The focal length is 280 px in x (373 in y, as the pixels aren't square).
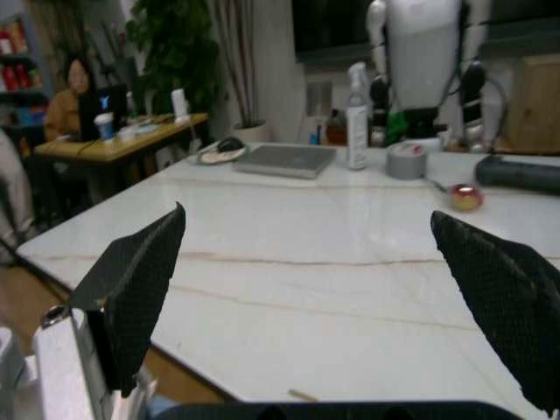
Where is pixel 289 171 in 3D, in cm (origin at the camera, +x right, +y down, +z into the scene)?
(3.6, -9.1, 87.6)

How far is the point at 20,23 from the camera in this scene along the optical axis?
9.046 feet

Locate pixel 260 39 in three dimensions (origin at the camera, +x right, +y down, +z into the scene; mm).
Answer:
(-178, -1326, 2928)

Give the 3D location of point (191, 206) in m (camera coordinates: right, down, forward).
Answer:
(-0.250, -0.012, 0.825)

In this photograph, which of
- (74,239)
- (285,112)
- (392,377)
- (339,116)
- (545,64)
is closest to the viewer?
(392,377)

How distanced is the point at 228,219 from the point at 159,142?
1322mm

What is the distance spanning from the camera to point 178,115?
2.027 metres

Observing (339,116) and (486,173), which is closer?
(486,173)

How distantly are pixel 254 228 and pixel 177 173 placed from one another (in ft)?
1.732

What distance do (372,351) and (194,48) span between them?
3055mm

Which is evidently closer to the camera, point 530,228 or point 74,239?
point 530,228

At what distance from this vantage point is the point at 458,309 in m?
0.408

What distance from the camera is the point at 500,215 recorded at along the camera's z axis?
572 millimetres

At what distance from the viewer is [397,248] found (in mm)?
537

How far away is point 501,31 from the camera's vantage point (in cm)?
189.5

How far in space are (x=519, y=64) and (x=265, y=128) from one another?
6.553ft

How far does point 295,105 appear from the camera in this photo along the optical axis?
292.8cm

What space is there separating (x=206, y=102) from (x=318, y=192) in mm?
2742

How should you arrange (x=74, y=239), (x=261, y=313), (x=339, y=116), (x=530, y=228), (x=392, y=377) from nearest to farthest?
(x=392, y=377) → (x=261, y=313) → (x=530, y=228) → (x=74, y=239) → (x=339, y=116)

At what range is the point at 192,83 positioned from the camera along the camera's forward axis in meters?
2.963

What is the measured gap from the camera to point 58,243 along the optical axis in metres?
0.757

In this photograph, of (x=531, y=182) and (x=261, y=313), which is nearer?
(x=261, y=313)

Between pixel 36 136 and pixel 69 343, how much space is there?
3.549 meters
